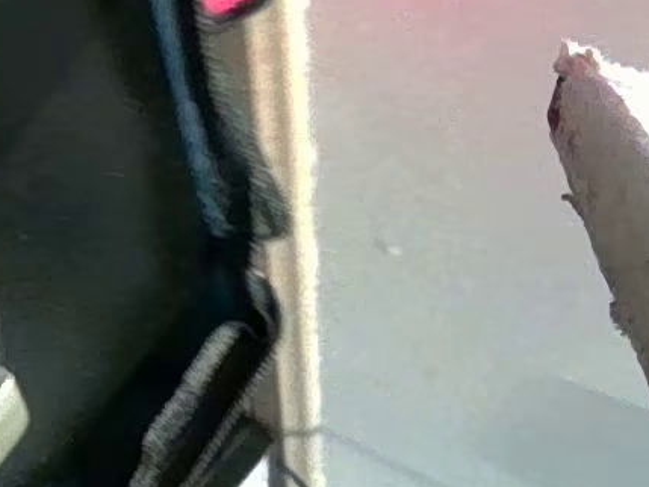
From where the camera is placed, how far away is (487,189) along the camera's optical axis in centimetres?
40.1

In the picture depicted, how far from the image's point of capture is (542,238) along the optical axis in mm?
405

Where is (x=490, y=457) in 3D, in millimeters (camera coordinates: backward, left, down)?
(-534, -79, 107)

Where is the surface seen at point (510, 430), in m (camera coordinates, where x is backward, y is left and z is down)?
(-0.509, -0.085, 0.088)

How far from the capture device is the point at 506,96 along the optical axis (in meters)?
0.363

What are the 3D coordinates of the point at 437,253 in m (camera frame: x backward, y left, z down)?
(-0.445, -0.046, 0.004)

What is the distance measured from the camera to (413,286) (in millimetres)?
471

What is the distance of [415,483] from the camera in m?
0.605

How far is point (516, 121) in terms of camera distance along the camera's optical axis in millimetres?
369

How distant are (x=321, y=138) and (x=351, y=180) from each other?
0.024 metres

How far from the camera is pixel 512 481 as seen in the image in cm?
53.9

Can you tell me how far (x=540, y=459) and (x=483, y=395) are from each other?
41 millimetres

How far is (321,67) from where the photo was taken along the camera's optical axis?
15.85 inches

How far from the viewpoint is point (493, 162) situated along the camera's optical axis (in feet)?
1.278

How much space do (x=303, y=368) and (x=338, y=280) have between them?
0.330ft
